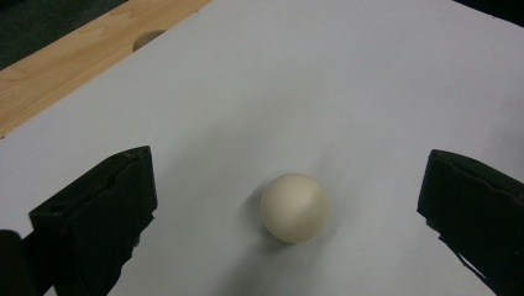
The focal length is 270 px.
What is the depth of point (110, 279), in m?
0.07
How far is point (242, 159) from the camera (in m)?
0.20
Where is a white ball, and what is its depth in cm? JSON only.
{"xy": [295, 200], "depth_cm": 14.3}
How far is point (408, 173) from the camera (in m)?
0.20
